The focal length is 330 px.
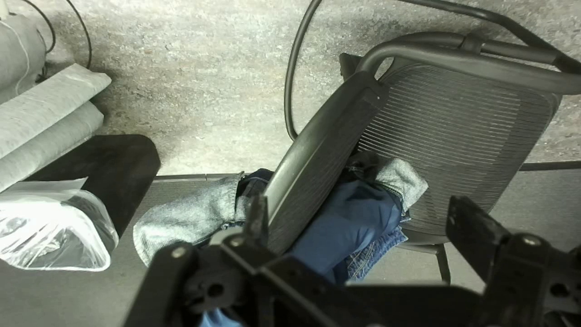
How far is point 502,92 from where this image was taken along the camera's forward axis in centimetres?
77.0

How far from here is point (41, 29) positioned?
1.254m

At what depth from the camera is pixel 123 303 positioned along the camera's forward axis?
2.117m

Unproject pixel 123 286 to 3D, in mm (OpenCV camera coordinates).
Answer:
(-1028, 746, 2030)

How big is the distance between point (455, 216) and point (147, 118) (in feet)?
4.813

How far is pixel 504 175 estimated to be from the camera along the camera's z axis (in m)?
0.909

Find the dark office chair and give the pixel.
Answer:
[317, 167]

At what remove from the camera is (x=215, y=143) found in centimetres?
147.1

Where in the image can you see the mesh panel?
(458, 136)

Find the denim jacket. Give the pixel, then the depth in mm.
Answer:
[349, 223], 464 mm

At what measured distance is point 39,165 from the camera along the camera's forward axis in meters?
1.040

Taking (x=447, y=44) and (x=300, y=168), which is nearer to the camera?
(x=300, y=168)

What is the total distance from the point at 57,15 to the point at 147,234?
1.146m

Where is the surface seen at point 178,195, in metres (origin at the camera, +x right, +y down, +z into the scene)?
(-0.563, 0.156, 1.647)

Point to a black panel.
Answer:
(132, 163)

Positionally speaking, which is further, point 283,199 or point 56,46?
point 56,46

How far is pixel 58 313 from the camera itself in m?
2.245

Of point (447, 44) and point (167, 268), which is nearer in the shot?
point (167, 268)

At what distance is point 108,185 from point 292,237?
0.971 meters

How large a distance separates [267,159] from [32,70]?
920 mm

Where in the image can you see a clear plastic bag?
[55, 232]

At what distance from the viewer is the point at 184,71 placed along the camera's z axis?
129.6 cm
